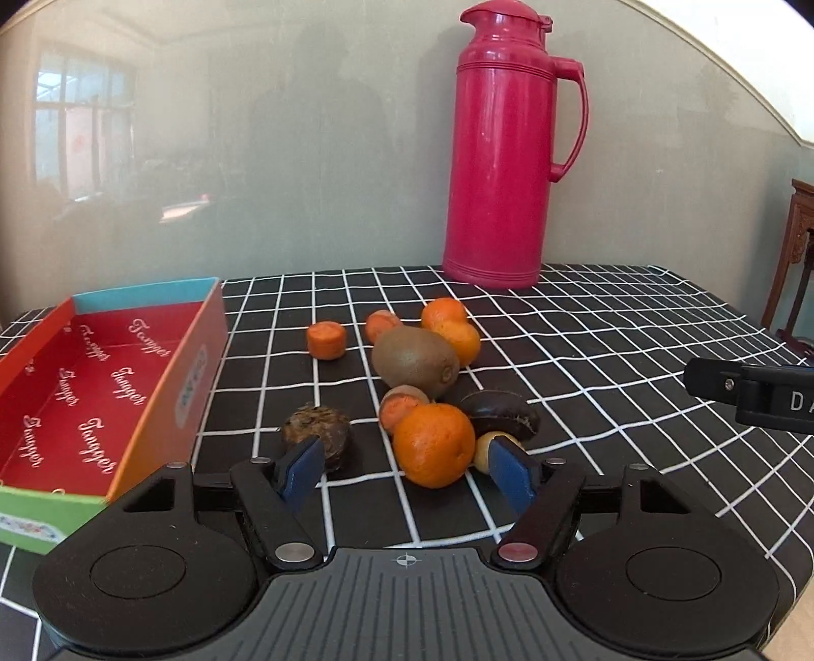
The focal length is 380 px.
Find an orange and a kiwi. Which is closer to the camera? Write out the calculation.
Orange: pixel (433, 439), depth ≈ 17.4 cm
Kiwi: pixel (408, 356), depth ≈ 23.4 cm
Comparison: 17.4 < 23.4
Answer: orange
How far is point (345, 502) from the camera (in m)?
0.179
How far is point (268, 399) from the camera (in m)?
0.248
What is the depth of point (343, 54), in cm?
37.8
